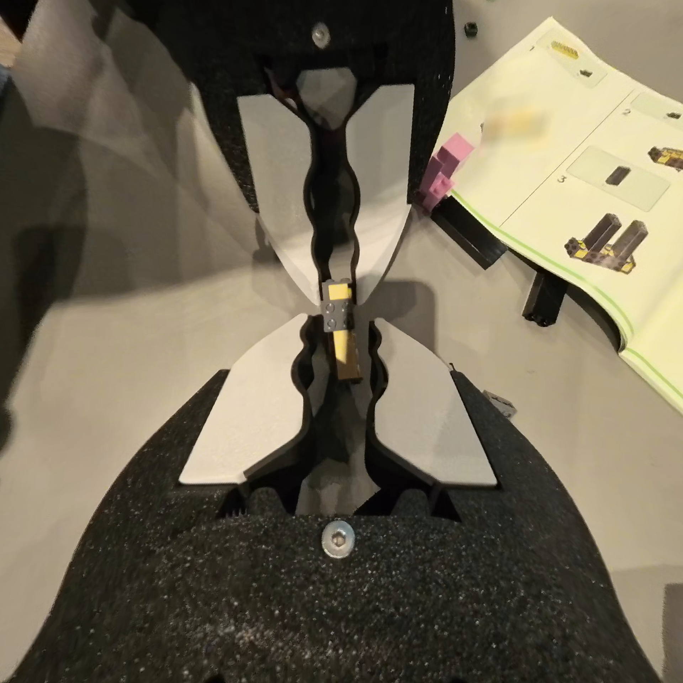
Could you figure out which of point (357, 480) and point (25, 1) is farther away?
Answer: point (25, 1)
Checking: how far is point (605, 344) from point (646, 240)? (Unit: m)
Answer: 0.066 meters
Which of point (64, 317) and point (605, 344) is at the front, depth-wise?
Answer: point (64, 317)
